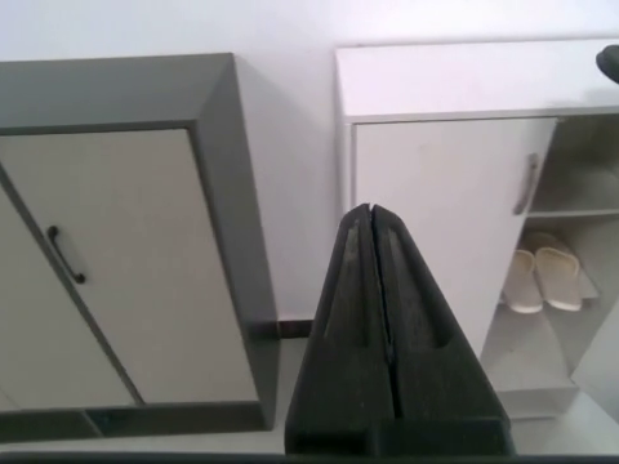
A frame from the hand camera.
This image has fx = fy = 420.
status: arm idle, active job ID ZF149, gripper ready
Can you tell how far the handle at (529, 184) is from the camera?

59.3 cm

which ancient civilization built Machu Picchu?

Machu Picchu was built by the Inca in the 15th century.

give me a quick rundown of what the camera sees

Two low cabinets stand against a white wall, a grey-framed one on the left and a white one on the right. The right one has an open section with a pair of pale slippers on a lower shelf. A dark gripper points into the view from the bottom.

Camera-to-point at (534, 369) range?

97.8 cm

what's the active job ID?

The active job ID is ZF149.

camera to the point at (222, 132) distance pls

67.5 cm

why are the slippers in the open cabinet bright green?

They're not green, they're pale beige.

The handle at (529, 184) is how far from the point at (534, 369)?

59.0 cm

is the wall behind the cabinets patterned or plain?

Plain, no visible pattern

